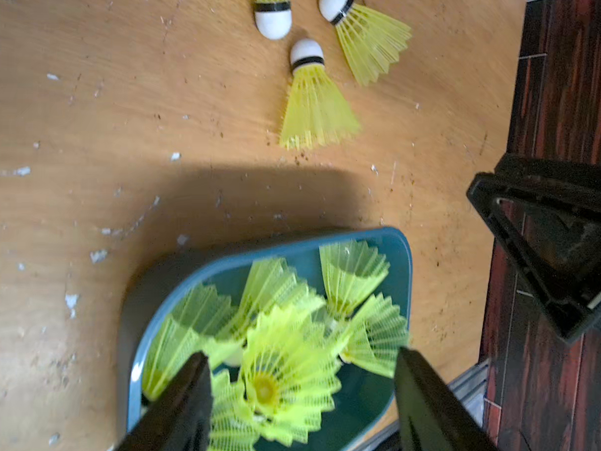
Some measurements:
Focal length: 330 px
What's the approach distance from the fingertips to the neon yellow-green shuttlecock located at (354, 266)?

0.165 m more.

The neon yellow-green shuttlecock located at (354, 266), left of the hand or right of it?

Going by the photo, right.

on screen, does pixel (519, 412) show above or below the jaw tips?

In the photo, pixel (519, 412) is below the jaw tips.

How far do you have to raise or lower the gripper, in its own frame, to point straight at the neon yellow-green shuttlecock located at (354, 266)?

The gripper should go 0.109 m down.

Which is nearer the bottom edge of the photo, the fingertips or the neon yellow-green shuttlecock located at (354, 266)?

The fingertips are nearer the bottom of the photo than the neon yellow-green shuttlecock located at (354, 266).

